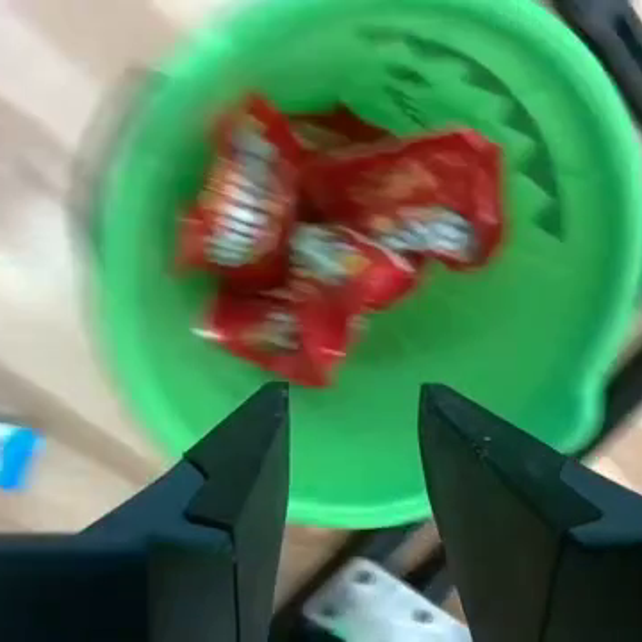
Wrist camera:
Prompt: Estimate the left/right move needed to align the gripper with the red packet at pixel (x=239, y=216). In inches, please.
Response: 1.5 in to the left.

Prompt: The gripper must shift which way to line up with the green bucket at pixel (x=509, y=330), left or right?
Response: Right.

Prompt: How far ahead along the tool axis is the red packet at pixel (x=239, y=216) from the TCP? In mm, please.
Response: Approximately 113 mm.

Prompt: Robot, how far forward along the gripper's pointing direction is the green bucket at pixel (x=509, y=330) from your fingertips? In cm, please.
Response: Approximately 11.4 cm.

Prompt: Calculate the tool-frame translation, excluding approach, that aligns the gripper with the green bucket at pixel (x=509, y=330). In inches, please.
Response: 2.6 in to the right; 1.1 in down.

